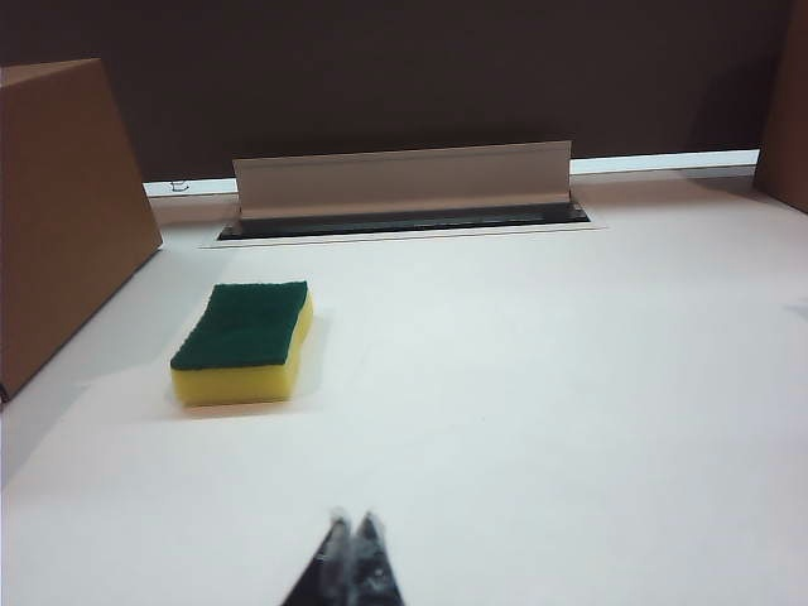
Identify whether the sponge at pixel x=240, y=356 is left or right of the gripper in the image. left
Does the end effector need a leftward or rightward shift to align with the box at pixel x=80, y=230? left
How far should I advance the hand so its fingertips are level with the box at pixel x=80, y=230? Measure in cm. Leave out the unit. 33.8
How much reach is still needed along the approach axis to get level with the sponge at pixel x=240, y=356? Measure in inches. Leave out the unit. 8.4
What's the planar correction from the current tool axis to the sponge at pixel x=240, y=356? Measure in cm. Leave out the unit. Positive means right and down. -9.8, 12.8
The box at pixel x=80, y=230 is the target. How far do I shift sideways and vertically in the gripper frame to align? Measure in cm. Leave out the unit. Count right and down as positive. -25.2, 10.3
